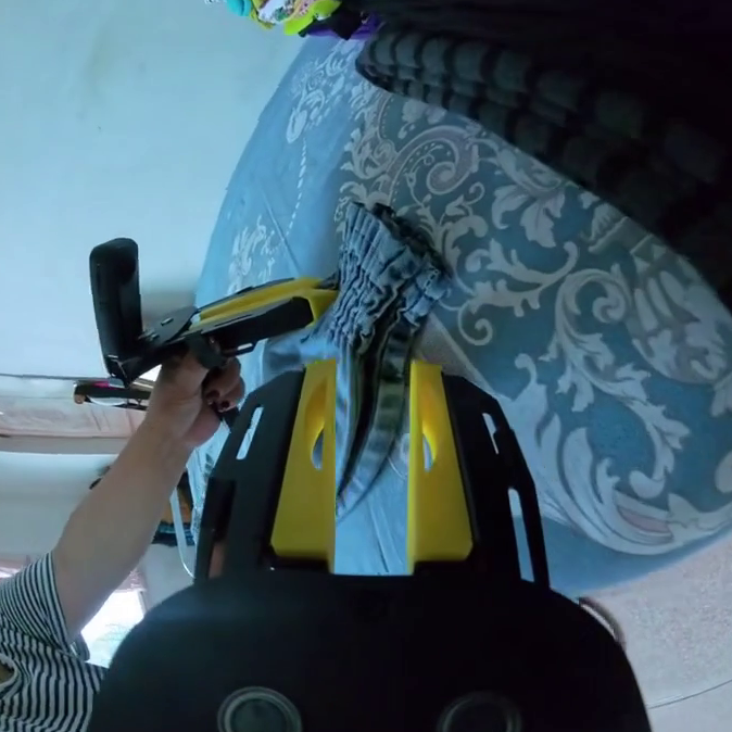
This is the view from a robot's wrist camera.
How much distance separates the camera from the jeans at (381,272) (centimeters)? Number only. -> 18.6
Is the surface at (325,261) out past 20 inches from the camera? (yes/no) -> no
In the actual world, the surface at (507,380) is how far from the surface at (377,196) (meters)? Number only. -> 0.198
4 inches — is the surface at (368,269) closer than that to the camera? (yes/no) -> no
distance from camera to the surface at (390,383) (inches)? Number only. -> 8.3
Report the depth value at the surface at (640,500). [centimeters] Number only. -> 9.5
